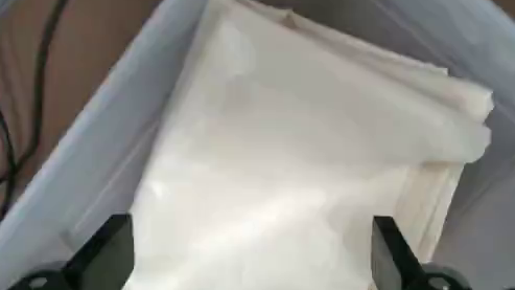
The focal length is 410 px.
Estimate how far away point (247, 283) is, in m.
0.243
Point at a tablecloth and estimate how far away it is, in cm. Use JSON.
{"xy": [297, 179], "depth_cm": 23.0}
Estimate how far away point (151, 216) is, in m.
0.246
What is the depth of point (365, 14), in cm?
28.3
